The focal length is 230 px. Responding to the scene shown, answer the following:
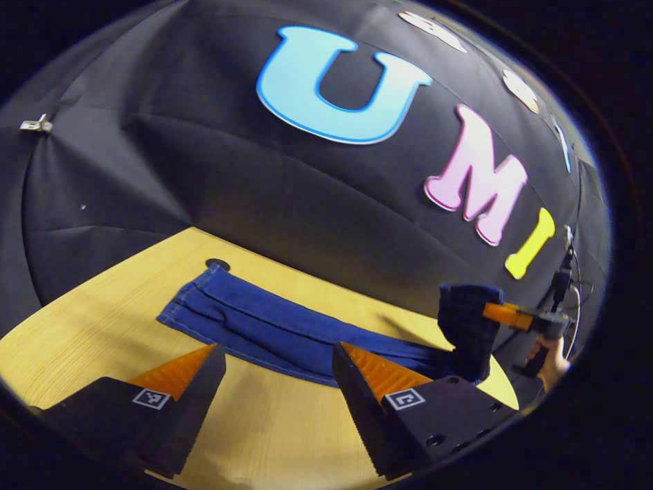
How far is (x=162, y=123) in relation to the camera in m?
0.322

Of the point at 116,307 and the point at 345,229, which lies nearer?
the point at 116,307

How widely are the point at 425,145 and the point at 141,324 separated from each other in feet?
1.943

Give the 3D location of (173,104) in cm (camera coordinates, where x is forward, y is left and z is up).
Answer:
(30.4, 31.3, 36.5)

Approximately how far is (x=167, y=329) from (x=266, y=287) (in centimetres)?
24.1

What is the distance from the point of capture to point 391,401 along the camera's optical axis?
0.068 meters

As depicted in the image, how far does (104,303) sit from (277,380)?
264mm

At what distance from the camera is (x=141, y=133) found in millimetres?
319

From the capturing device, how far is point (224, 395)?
170 millimetres

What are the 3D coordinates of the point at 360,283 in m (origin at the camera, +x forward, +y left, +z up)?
(0.583, -0.093, -0.115)

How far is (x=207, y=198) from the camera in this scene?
0.452 metres

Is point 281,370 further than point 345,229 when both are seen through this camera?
No

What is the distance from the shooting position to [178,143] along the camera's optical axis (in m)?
0.360

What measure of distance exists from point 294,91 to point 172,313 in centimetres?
48.1

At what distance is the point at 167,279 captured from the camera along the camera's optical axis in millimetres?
298

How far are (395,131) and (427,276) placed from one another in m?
0.412

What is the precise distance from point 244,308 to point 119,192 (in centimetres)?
46.0

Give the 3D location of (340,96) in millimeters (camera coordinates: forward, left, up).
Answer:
(331, -46, 315)

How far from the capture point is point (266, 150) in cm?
38.9

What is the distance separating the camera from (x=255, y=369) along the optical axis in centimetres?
22.8

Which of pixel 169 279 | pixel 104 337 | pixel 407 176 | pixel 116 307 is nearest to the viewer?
pixel 104 337

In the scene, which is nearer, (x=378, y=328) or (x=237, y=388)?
(x=237, y=388)

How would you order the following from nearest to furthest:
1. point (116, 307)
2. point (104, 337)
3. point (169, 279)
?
point (104, 337) → point (116, 307) → point (169, 279)
